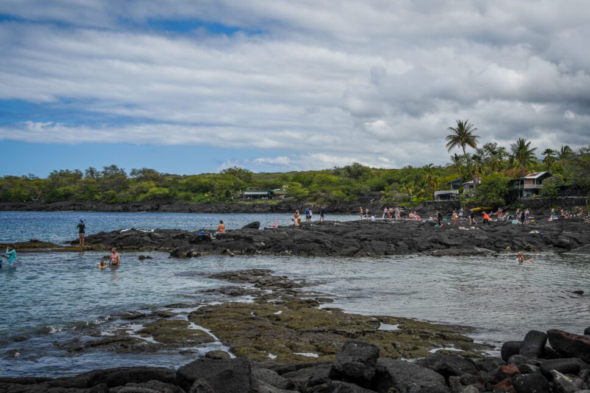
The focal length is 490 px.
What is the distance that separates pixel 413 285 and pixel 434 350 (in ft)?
33.9

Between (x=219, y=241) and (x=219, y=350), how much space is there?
26.2 m

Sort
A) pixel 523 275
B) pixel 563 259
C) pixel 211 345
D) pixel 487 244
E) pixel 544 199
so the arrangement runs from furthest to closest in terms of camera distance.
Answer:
1. pixel 544 199
2. pixel 487 244
3. pixel 563 259
4. pixel 523 275
5. pixel 211 345

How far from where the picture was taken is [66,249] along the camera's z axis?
3643cm

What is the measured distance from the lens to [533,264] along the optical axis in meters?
29.8

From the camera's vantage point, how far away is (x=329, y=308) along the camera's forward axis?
16212 millimetres

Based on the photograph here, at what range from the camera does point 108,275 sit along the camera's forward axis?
24915 millimetres

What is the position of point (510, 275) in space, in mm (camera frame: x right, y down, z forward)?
(11068, 4081, 25022)

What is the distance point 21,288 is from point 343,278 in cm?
1446

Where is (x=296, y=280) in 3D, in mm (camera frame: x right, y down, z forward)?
(57, 4020, 23177)

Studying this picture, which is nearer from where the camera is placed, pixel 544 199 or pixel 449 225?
pixel 449 225

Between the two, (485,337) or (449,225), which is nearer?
(485,337)

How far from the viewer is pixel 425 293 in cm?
1968

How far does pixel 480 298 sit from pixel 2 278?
21.9m

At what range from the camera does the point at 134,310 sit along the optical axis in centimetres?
1631

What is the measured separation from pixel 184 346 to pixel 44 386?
4.22m

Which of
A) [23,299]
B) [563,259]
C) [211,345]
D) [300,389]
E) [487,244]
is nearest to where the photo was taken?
[300,389]

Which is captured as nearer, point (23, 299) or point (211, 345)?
point (211, 345)

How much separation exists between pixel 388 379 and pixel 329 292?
450 inches

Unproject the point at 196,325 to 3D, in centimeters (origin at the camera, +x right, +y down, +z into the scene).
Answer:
(-287, 376, 1416)

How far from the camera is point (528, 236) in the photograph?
4228 centimetres

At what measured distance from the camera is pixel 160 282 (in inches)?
881

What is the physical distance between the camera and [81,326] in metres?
14.2
